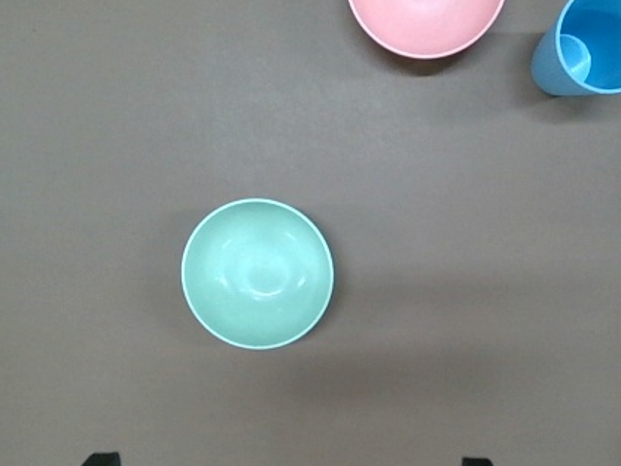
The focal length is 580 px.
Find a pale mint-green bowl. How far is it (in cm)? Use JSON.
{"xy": [256, 261], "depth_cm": 55.2}
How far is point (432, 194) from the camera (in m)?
0.547
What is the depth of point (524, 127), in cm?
53.6
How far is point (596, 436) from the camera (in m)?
0.571
